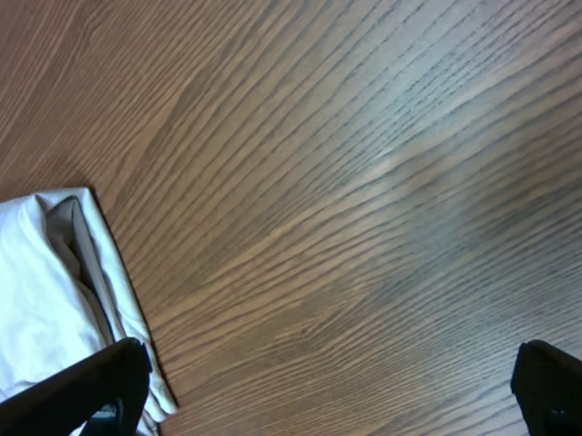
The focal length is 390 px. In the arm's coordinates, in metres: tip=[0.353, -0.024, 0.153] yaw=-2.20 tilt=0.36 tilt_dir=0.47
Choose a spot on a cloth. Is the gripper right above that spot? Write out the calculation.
Cloth: at (41, 307)
Where the gripper would land: (416, 206)
Gap right in the picture ≈ -0.320 m
Gap up in the picture ≈ -0.113 m
Picture right, in the arm's axes = (cos(yaw), sin(yaw)) = (cos(-2.20), sin(-2.20)) = (-0.589, -0.808)
Picture up, in the arm's axes = (-sin(yaw), cos(yaw)) = (0.808, -0.589)
Move = gap right × picture right + gap up × picture up = -0.320 × (-0.589, -0.808) + (-0.113) × (0.808, -0.589) = (0.097, 0.325) m
Target = tip + move = (0.353, -0.024) + (0.097, 0.325) = (0.450, 0.301) m
Length of the move = √(0.097² + 0.325²) = 0.339 m
Lined up (within 0.02 m)? 0.339 ≥ 0.02, so no
